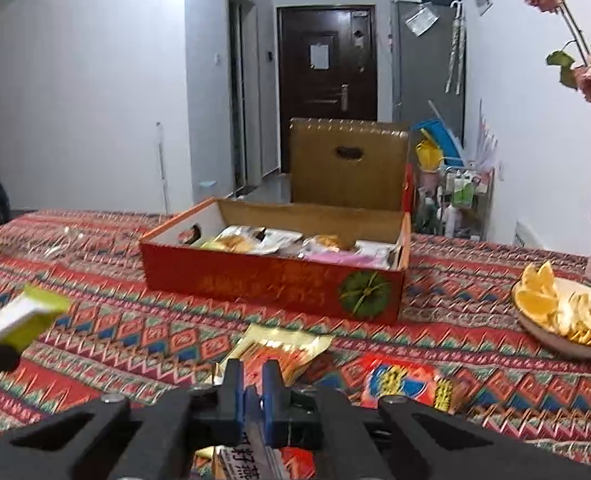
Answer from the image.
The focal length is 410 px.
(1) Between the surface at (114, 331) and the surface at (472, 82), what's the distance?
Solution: 2.73m.
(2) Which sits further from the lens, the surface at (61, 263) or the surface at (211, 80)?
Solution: The surface at (211, 80).
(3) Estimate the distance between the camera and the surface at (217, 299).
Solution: 0.49m.
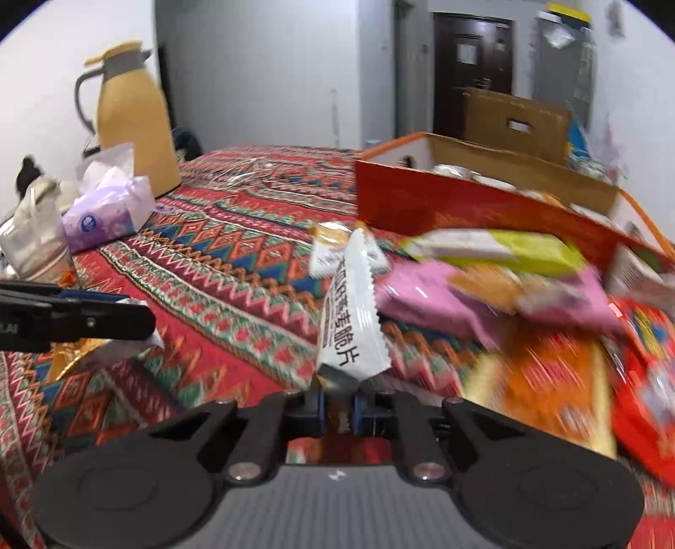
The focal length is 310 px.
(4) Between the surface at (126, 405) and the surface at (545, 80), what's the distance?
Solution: 3.08m.
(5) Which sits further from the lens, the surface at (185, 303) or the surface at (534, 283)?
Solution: The surface at (185, 303).
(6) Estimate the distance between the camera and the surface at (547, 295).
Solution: 0.16m.
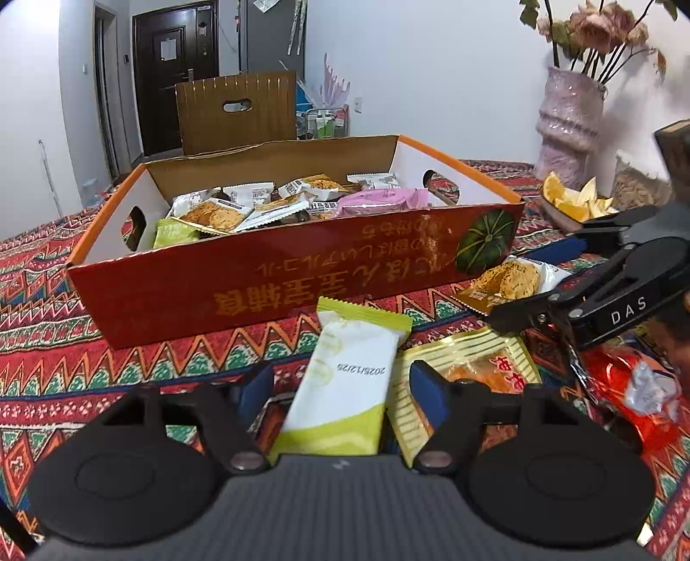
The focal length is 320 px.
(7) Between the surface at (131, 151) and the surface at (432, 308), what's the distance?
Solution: 4.37m.
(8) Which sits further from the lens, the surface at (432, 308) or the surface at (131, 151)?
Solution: The surface at (131, 151).
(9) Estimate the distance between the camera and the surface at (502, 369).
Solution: 0.16m.
